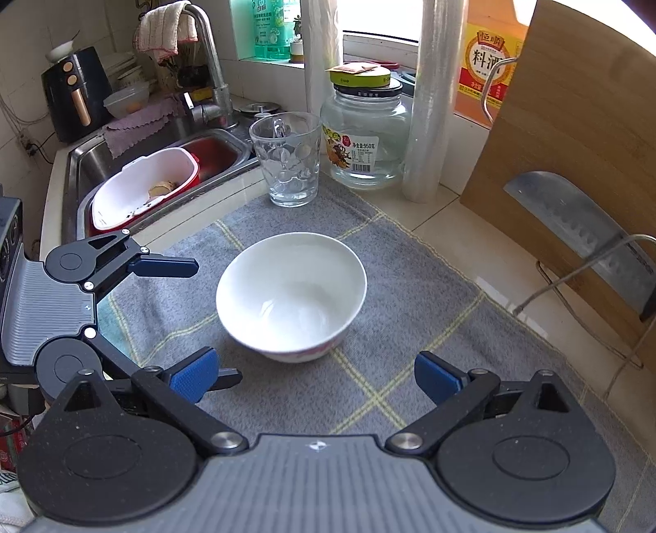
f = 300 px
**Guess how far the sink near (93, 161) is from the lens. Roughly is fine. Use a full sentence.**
The depth of the sink near (93, 161) is 63cm.

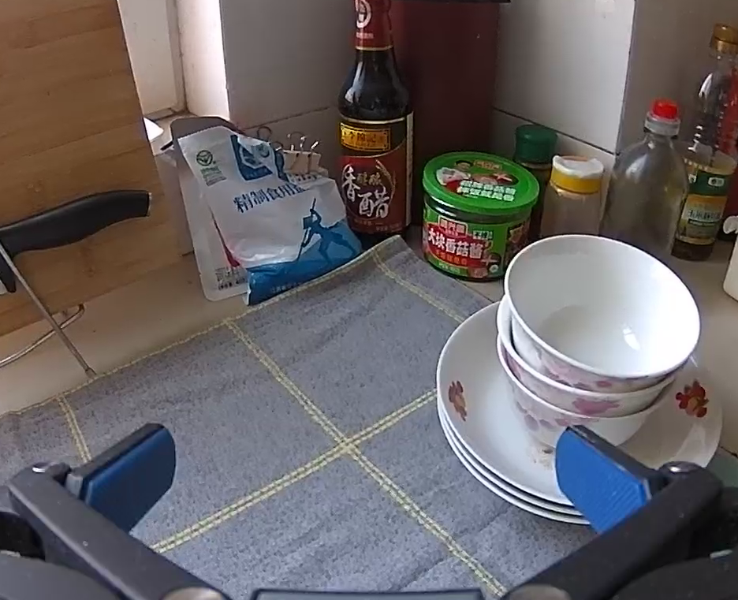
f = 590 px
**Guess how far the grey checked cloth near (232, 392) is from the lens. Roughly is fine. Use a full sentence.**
The depth of the grey checked cloth near (232, 392) is 39cm.

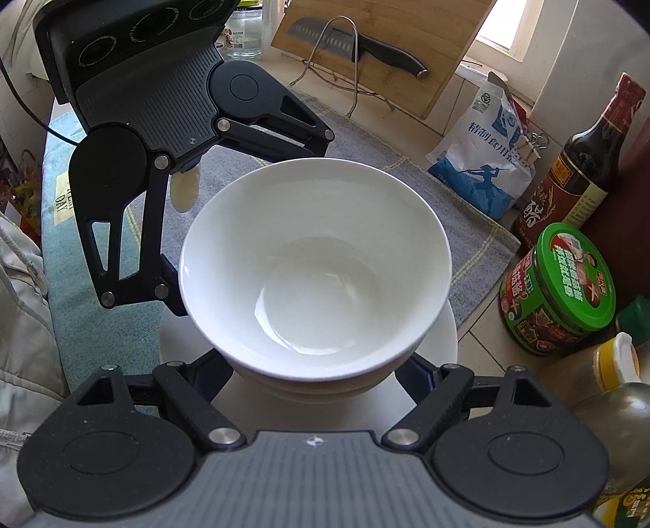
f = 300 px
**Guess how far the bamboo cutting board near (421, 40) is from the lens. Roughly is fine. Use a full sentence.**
The depth of the bamboo cutting board near (421, 40) is 27cm.

